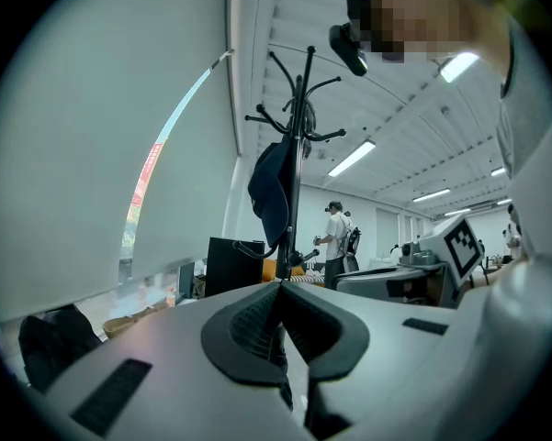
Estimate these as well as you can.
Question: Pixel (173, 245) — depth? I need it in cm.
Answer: 80.7 centimetres.

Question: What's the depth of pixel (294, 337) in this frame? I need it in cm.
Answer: 8.3 centimetres.

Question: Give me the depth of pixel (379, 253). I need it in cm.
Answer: 375.5 centimetres.

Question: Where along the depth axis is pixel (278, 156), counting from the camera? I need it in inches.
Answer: 12.4 inches.

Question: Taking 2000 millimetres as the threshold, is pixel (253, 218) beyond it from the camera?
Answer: Yes.

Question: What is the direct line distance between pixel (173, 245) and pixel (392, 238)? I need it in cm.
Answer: 573.1 centimetres.

